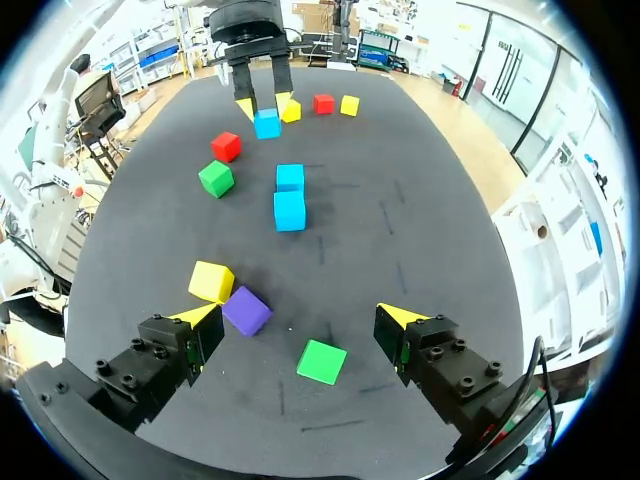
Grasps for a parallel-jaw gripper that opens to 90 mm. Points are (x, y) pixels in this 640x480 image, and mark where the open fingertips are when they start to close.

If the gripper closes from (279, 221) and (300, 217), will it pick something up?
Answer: No

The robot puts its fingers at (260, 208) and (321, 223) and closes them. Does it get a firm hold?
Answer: Yes

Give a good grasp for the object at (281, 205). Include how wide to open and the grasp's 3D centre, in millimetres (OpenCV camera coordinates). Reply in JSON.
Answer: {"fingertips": [[266, 218], [313, 214]], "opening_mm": 51, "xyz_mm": [-18, -18, 226]}

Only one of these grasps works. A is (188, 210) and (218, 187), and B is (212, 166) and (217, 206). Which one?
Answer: B

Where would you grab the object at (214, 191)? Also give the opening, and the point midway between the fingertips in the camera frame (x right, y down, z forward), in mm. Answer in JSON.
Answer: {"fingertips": [[201, 200], [233, 168]], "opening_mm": 62, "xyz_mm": [-112, -63, 248]}

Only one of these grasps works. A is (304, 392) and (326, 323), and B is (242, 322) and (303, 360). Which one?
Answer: A

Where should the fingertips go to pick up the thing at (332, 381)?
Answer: [[290, 349], [347, 369]]

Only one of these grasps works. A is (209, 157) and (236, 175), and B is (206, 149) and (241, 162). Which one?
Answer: B

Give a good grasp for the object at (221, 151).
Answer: [[209, 145], [247, 158]]

